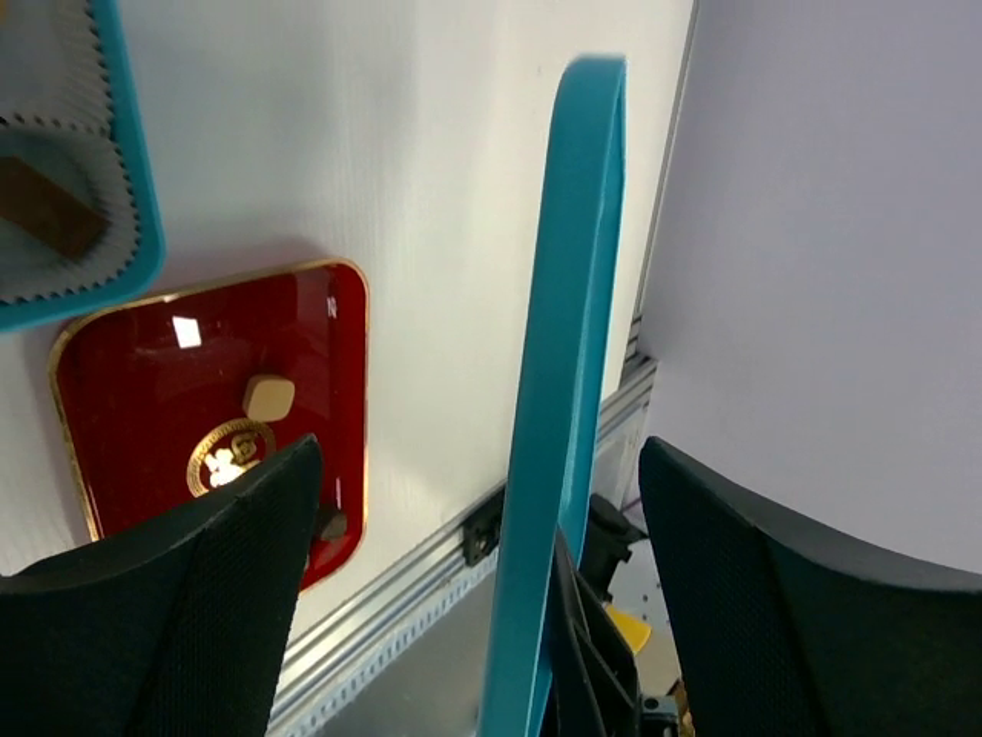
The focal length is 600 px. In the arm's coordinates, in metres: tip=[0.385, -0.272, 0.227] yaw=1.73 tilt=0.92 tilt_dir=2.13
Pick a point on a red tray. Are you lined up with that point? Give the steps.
Red tray: pixel (151, 372)
Going straight down, the gripper lands at: (111, 250)
Gap right in the picture: about -0.001 m
Gap up in the picture: about -0.063 m
Picture right, in the arm's axes = (cos(yaw), sin(yaw)) = (cos(1.73), sin(1.73)) = (-0.159, 0.987)
Picture up, in the arm's axes = (-sin(yaw), cos(yaw)) = (-0.987, -0.159)
Move = gap right * picture right + gap up * picture up = -0.001 * (-0.159, 0.987) + (-0.063) * (-0.987, -0.159) = (0.062, 0.009) m
New position = tip + move = (0.385, -0.272) + (0.062, 0.009) = (0.447, -0.263) m
Length of the move = sqrt(0.062^2 + 0.009^2) = 0.063 m
Lined up (within 0.02 m)? 0.063 >= 0.02, so no
